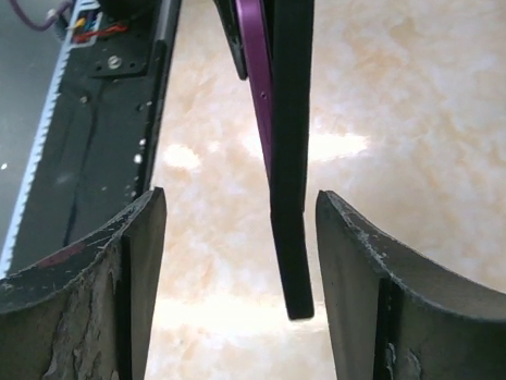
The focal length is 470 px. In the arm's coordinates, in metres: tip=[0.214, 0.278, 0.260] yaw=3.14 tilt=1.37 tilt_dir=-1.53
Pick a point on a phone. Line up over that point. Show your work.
Phone: pixel (254, 58)
Spot straight below the gripper: (309, 313)
Error right in the image ≈ 0.008 m (measured in the arm's xy plane; from this camera angle, the point appears left of the landing spot)
Error up in the image ≈ 0.040 m
Image right, in the arm's axes = (cos(yaw), sin(yaw)) = (cos(3.14), sin(3.14)) = (-1.000, 0.002)
Image up, in the arm's axes = (-sin(yaw), cos(yaw)) = (-0.002, -1.000)
Move = error right * image right + error up * image up = 0.008 * (-1.000, 0.002) + 0.040 * (-0.002, -1.000) = (-0.008, -0.040) m
New position = tip + move = (0.214, 0.278) + (-0.008, -0.040) = (0.206, 0.238) m
Length of the move = sqrt((-0.008)^2 + (-0.040)^2) = 0.041 m
Lined up before the move (within 0.02 m)? 0.041 >= 0.02, so no
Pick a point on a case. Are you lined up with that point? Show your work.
Case: pixel (293, 155)
Spot straight below the gripper: (309, 313)
Error right in the image ≈ 0.017 m (measured in the arm's xy plane; from this camera angle, the point appears left of the landing spot)
Error up in the image ≈ 0.019 m
Image right, in the arm's axes = (cos(yaw), sin(yaw)) = (cos(3.14), sin(3.14)) = (-1.000, 0.002)
Image up, in the arm's axes = (-sin(yaw), cos(yaw)) = (-0.002, -1.000)
Move = error right * image right + error up * image up = 0.017 * (-1.000, 0.002) + 0.019 * (-0.002, -1.000) = (-0.017, -0.019) m
New position = tip + move = (0.214, 0.278) + (-0.017, -0.019) = (0.197, 0.259) m
Length of the move = sqrt((-0.017)^2 + (-0.019)^2) = 0.025 m
Lined up (within 0.02 m)? 0.025 >= 0.02, so no
